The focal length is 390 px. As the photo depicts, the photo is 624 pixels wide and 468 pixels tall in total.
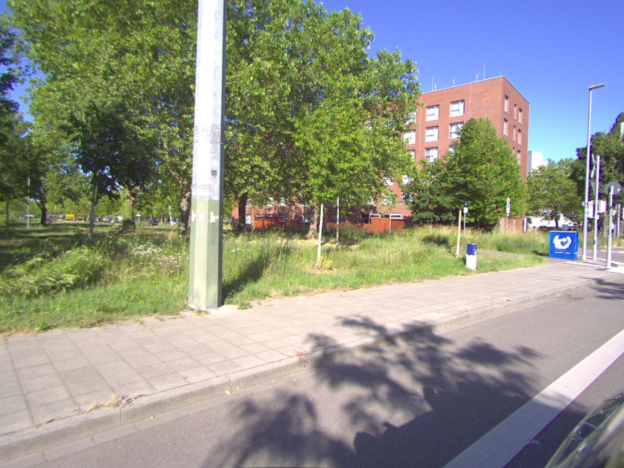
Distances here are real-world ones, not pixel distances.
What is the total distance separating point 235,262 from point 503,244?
18875 millimetres

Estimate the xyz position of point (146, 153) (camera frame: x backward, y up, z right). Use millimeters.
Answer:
(-13738, 2860, -6087)

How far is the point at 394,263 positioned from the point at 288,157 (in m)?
15.1

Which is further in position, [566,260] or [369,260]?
[566,260]

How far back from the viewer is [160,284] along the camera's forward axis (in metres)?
7.11

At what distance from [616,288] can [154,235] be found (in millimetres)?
13087

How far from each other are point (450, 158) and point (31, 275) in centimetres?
1697

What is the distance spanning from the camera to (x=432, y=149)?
195 ft

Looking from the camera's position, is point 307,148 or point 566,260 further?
point 566,260

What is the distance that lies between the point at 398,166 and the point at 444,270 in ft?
39.7

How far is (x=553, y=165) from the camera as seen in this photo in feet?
225

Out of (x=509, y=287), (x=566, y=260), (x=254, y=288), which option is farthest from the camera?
(x=566, y=260)

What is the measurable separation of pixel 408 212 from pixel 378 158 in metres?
35.5

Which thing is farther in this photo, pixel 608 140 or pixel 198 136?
pixel 608 140

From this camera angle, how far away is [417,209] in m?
47.3

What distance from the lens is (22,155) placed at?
18.6 metres

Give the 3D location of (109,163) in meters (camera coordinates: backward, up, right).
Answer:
(-12.52, 2.27, -6.81)

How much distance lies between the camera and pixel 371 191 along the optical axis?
77.0 ft

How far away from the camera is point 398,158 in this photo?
22613mm

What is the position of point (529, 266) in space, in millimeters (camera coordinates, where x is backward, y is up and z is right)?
(-15168, -1174, 8090)

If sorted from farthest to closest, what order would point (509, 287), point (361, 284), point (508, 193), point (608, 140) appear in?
point (508, 193) > point (608, 140) > point (509, 287) > point (361, 284)

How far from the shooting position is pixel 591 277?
13.0 meters

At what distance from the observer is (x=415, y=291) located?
28.1 ft
